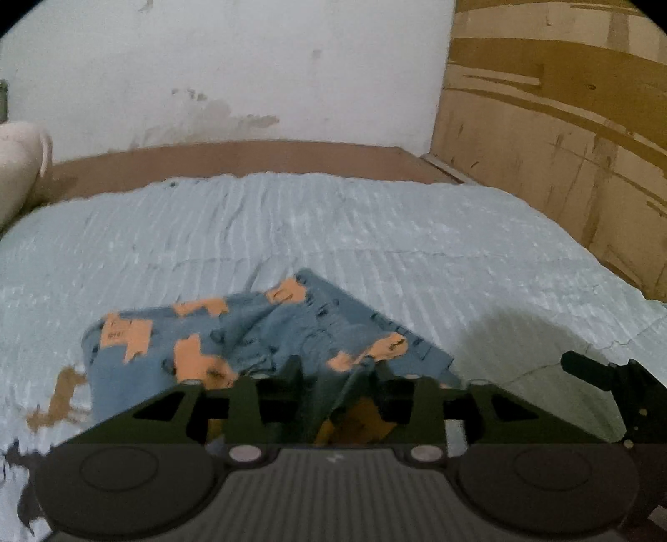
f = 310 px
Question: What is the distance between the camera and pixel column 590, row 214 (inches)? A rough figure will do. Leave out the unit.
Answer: 24

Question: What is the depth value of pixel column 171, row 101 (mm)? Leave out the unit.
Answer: 1025

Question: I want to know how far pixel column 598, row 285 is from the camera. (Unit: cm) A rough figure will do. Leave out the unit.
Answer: 39

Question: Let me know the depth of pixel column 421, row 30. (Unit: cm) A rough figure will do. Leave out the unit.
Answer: 103

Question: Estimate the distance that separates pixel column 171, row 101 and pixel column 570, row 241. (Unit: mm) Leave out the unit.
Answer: 1497

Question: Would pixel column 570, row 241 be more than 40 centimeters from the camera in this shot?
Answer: Yes

